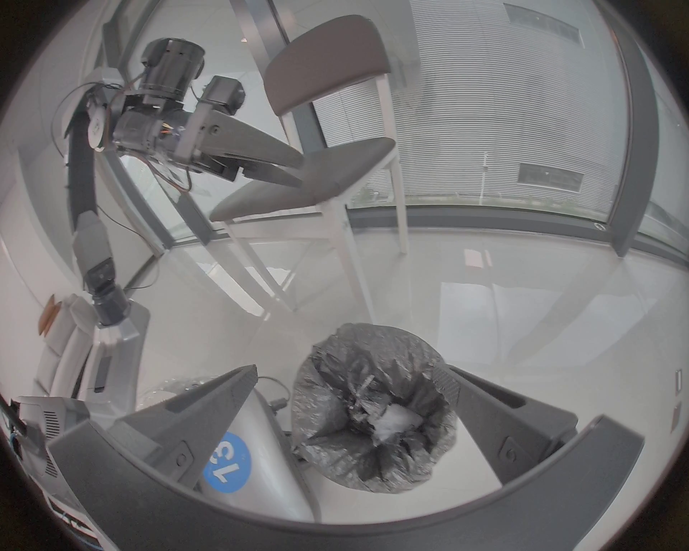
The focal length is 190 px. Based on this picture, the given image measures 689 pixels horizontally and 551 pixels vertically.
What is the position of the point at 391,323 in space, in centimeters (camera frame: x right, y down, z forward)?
(13.6, 13.3, 52.3)

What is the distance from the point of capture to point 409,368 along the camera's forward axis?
24.0cm

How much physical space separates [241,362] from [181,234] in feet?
7.581

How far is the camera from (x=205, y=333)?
0.715 metres

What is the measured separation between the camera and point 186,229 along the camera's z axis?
5.785ft

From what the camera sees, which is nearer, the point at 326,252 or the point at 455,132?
the point at 455,132

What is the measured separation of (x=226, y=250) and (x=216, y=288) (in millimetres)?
458

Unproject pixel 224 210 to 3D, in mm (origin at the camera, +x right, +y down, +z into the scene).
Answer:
(-251, -141, 334)

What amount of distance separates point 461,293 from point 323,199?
0.513m

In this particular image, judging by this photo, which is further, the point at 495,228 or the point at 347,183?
the point at 495,228

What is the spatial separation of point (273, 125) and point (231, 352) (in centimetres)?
98.5

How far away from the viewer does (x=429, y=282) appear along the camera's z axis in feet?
1.952

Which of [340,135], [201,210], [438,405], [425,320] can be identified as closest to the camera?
[438,405]

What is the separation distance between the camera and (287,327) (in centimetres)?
61.0

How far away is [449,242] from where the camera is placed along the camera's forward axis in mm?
692

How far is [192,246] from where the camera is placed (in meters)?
1.729

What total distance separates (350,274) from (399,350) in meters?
0.154

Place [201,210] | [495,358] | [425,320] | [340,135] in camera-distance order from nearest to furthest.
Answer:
1. [495,358]
2. [425,320]
3. [340,135]
4. [201,210]

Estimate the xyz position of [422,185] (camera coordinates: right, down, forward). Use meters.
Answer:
(0.330, -0.391, 0.705)

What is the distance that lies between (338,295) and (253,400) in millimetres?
426

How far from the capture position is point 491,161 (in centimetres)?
51.5

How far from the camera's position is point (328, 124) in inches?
25.29

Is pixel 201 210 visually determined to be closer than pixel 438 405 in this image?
No
